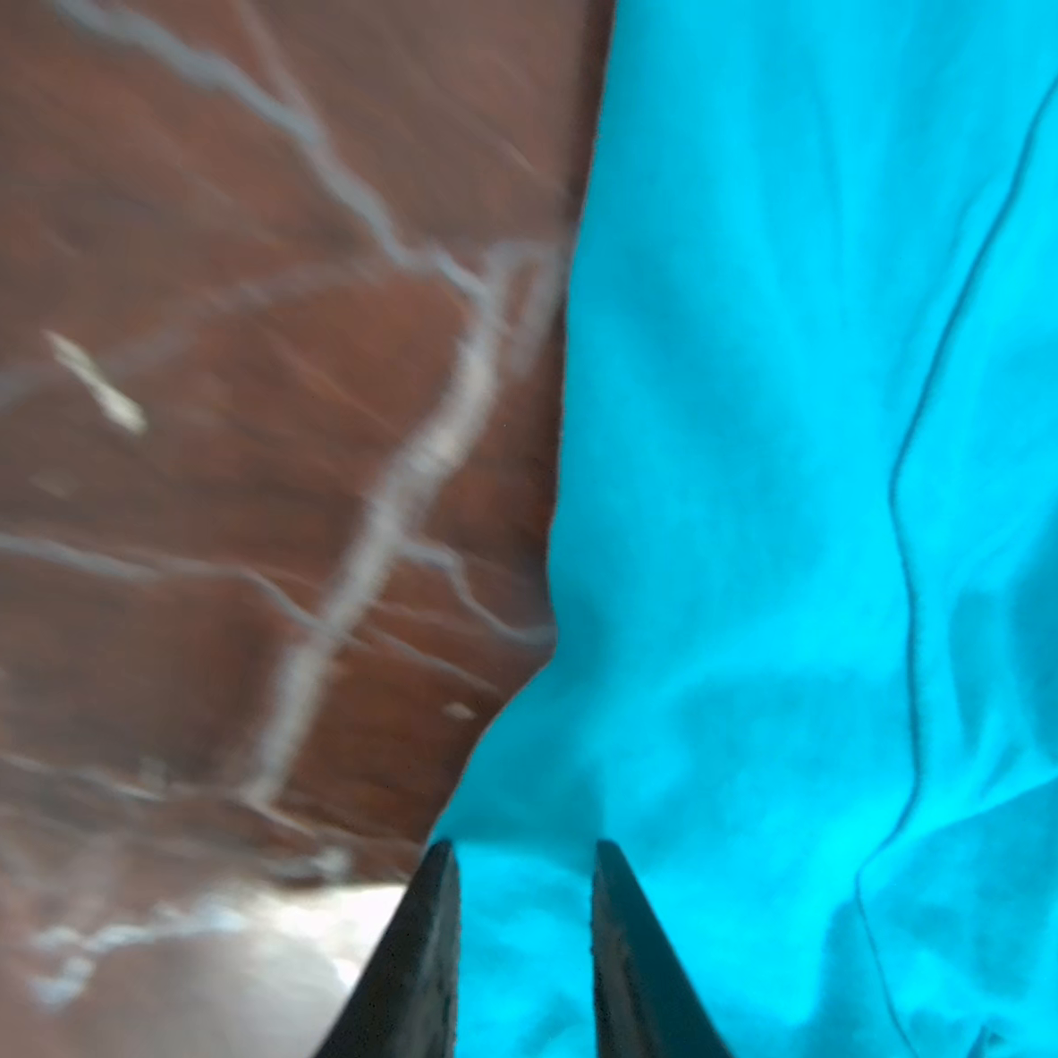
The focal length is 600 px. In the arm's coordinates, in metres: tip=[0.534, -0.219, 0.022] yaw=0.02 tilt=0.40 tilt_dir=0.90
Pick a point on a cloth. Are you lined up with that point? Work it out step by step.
Cloth: pixel (969, 561)
Spot straight below the gripper: (509, 860)
Offset right in the picture ≈ 0.083 m
Offset up in the picture ≈ 0.044 m
Picture right, in the arm's axes = (cos(yaw), sin(yaw)) = (cos(0.02), sin(0.02)) = (1.000, 0.020)
Picture up, in the arm's axes = (-sin(yaw), cos(yaw)) = (-0.020, 1.000)
Move = offset right × picture right + offset up × picture up = 0.083 × (1.000, 0.020) + 0.044 × (-0.020, 1.000) = (0.082, 0.046) m
Target = tip + move = (0.534, -0.219) + (0.082, 0.046) = (0.616, -0.173) m
Length of the move = √(0.082² + 0.046²) = 0.094 m
Lined up (within 0.02 m)? 0.094 ≥ 0.02, so no
